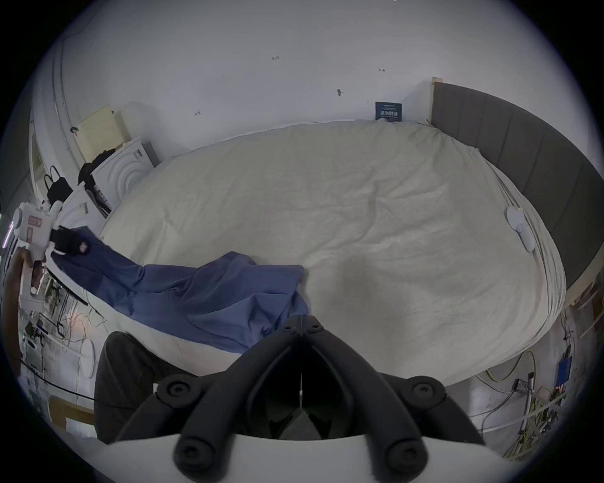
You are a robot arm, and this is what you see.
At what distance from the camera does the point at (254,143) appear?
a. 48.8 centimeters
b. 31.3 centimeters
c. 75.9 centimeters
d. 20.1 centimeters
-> c
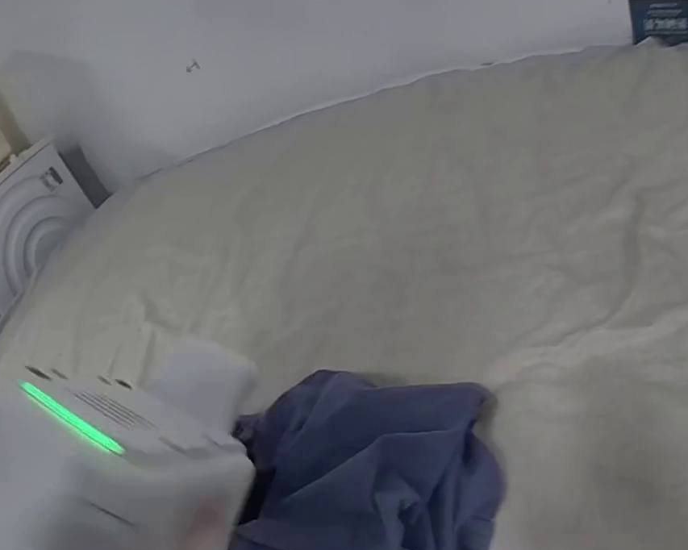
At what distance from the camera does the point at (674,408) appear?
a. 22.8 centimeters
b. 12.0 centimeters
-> a
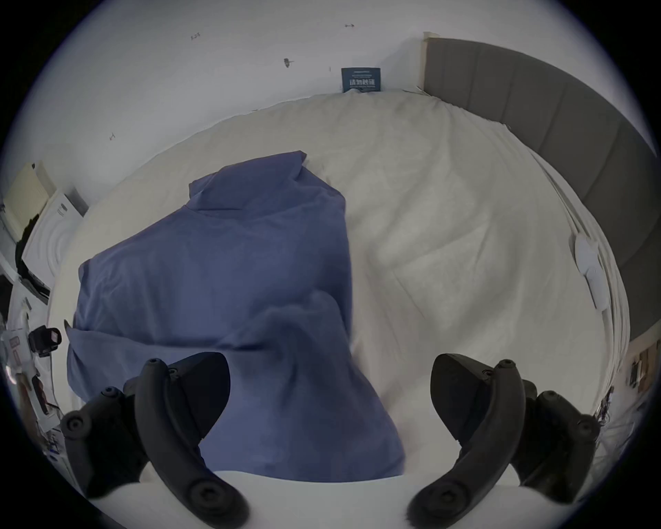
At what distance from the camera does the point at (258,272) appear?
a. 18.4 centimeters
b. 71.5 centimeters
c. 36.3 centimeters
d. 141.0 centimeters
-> a
